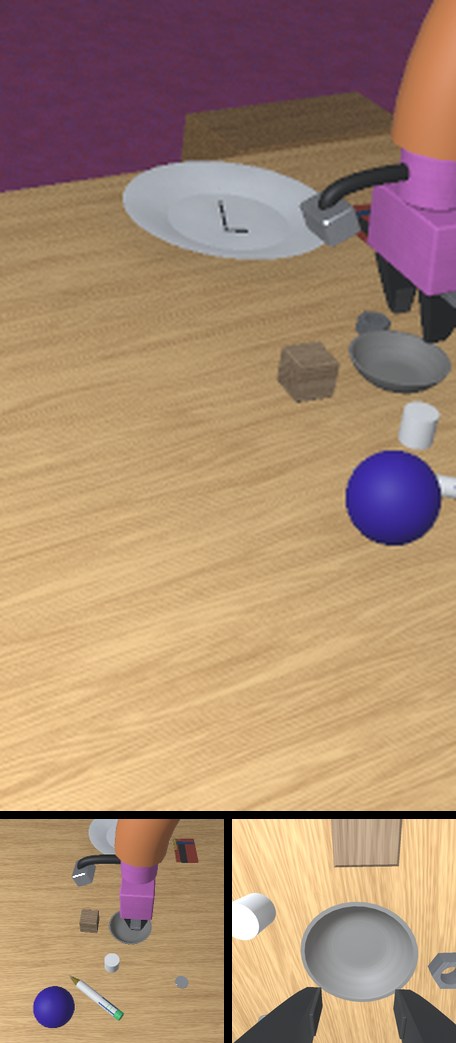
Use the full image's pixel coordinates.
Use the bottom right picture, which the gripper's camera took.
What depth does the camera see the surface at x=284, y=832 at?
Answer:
Approx. 5.2 inches.
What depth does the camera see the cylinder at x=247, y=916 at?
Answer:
Approx. 5.2 inches.
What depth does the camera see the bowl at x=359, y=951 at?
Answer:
Approx. 6.2 inches.
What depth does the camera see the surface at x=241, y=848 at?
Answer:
Approx. 5.5 inches.
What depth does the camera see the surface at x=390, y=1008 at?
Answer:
Approx. 7.3 inches.
